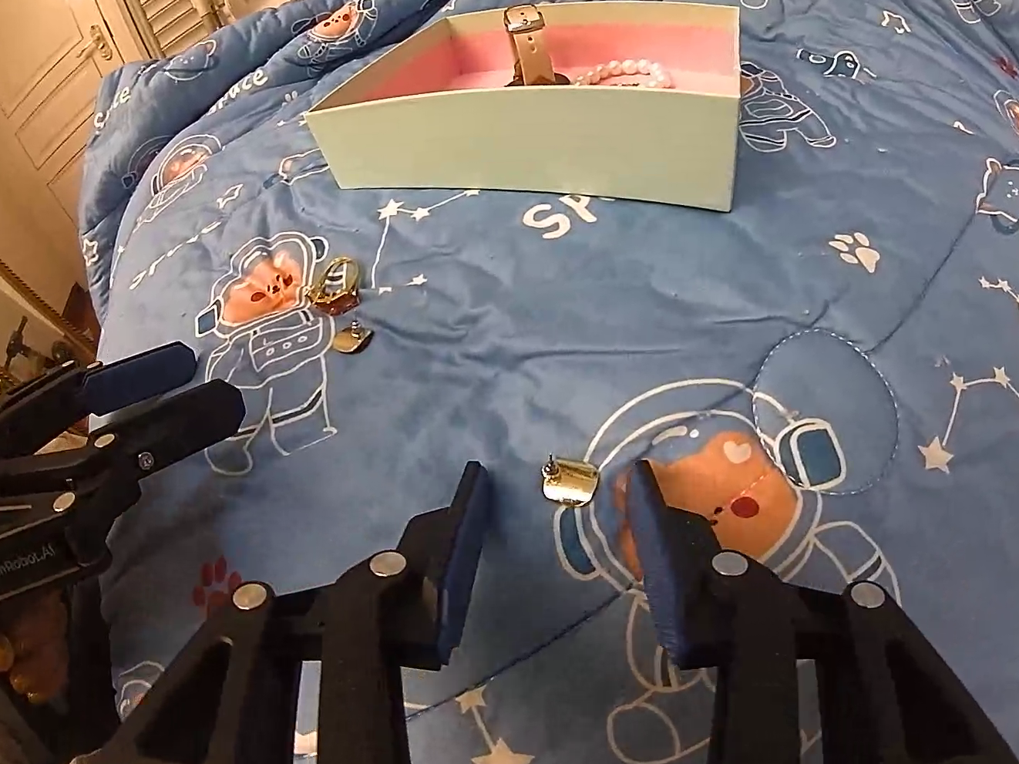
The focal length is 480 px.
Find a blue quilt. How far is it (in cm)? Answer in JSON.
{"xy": [711, 331], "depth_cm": 14.0}
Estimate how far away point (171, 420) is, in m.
0.10
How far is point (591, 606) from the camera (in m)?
0.10
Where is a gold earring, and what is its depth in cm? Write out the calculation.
Position in the image: (570, 482)
Opposite edges: (543, 478), (597, 487)
Span in pixels = √((597 − 543)² + (487 − 478)²) = 55 px
True span ≈ 1.4 cm
Depth = focal length × true span ÷ span in pixels = 480 × 1.4 ÷ 55 = 12.2 cm
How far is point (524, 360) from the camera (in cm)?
14.3
